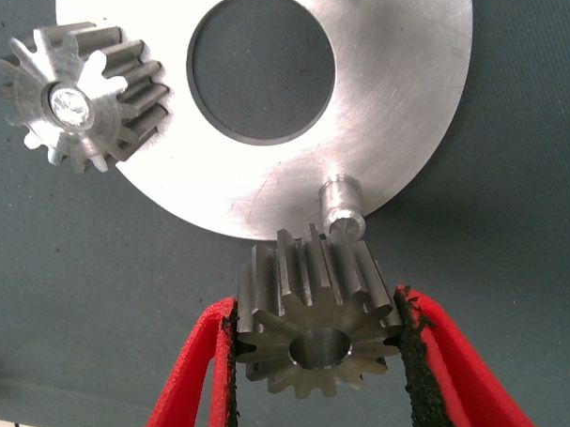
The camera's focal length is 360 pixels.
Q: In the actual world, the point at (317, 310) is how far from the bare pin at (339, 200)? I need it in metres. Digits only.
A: 0.055
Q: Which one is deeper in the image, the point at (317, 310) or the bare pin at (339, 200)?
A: bare pin
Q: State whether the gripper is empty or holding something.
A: The gripper is holding a metal gear between its fingers.
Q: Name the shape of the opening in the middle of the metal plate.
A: Round, like a circle
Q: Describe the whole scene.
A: A gripper with red and black fingers holds a metal gear above a dark surface. Beyond it lies a flat silver metal plate with a large hole in the middle, with another gear mounted at its left side and a bare metal pin near its lower edge.
